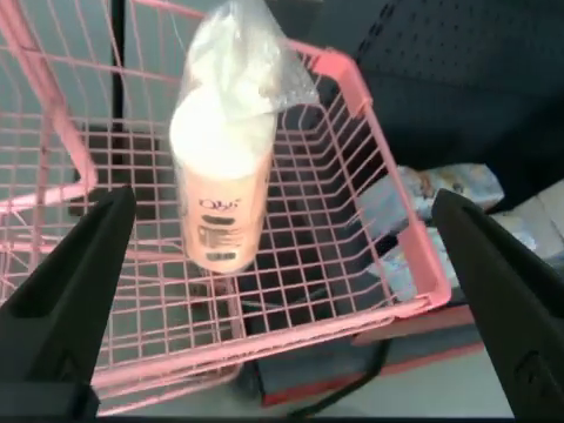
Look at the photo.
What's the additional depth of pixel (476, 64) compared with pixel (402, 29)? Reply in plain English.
From the viewpoint, pixel (476, 64) is farther than pixel (402, 29) by approximately 94 mm.
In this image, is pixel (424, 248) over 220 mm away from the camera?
Yes
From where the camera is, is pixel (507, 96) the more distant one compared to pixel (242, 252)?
Yes
